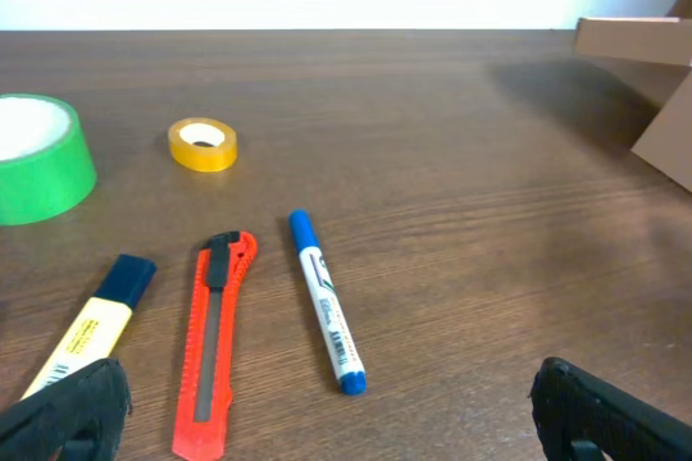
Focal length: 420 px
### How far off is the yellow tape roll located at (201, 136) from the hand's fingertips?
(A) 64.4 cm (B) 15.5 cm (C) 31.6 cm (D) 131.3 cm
C

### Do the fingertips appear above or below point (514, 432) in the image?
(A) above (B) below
A

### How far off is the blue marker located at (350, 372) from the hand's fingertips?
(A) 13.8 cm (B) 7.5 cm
A

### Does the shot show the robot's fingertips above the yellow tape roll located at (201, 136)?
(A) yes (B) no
B

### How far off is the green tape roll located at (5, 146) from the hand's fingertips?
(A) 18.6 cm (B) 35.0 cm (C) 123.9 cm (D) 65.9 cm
B

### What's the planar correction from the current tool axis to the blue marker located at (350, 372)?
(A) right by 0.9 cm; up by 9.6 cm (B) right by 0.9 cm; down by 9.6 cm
B

